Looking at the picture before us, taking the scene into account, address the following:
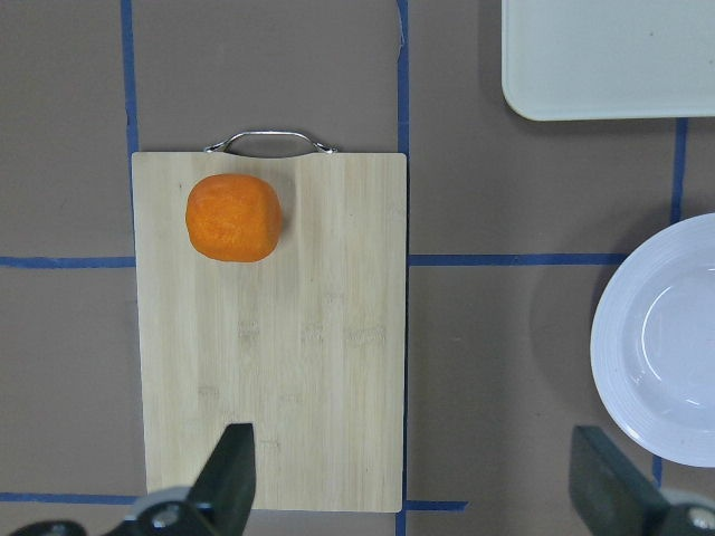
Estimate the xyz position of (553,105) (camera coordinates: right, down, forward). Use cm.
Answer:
(16.7, -14.2, 44.7)

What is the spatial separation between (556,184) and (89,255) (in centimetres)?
42.9

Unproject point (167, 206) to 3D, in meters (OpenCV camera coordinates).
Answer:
(-0.172, -0.057, 0.461)

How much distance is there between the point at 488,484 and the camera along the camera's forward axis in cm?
49.7

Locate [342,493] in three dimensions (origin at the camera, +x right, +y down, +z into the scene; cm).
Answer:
(-1.7, 21.1, 48.9)

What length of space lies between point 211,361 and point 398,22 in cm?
34.3

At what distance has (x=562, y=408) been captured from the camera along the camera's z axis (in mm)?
486

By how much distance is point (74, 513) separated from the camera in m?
0.515

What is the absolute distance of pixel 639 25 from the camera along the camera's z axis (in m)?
0.438

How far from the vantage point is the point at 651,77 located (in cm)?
44.3

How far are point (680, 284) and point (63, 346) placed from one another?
1.868ft

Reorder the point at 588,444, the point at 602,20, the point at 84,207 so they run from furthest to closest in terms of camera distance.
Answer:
the point at 84,207 → the point at 602,20 → the point at 588,444

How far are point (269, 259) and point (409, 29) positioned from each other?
23.4 cm

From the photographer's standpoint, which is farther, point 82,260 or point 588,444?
point 82,260

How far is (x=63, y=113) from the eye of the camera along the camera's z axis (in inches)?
18.22

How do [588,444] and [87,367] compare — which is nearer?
[588,444]

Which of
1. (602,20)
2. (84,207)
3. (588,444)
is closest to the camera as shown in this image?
(588,444)

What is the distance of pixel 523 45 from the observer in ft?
1.451

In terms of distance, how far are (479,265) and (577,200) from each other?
102 millimetres

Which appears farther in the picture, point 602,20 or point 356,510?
point 356,510

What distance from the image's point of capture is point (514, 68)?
444 mm

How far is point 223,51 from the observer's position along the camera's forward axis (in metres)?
0.452

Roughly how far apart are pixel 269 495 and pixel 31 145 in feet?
1.280
